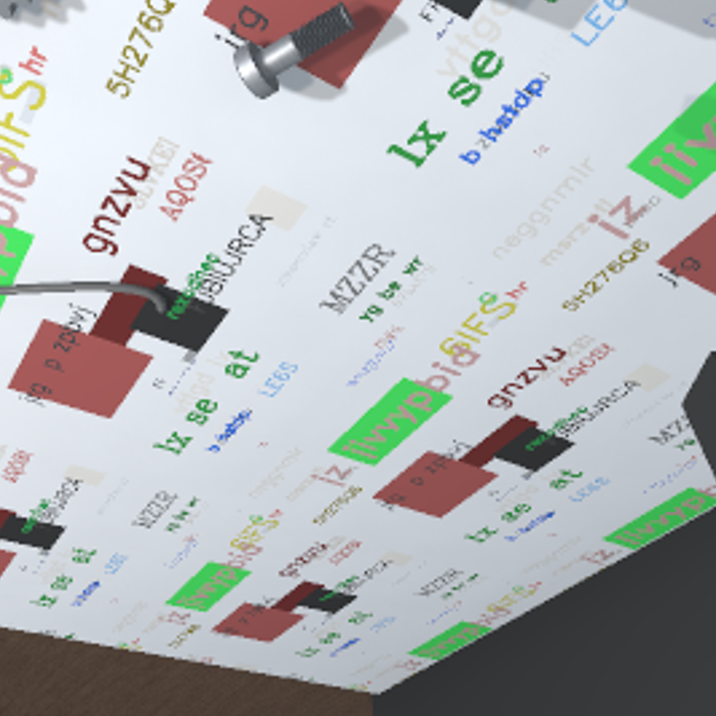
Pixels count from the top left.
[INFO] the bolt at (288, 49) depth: 24.2 cm.
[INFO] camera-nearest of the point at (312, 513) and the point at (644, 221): The point at (644, 221).
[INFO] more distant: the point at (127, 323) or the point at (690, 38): The point at (127, 323).
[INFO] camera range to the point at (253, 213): 30.8 cm.
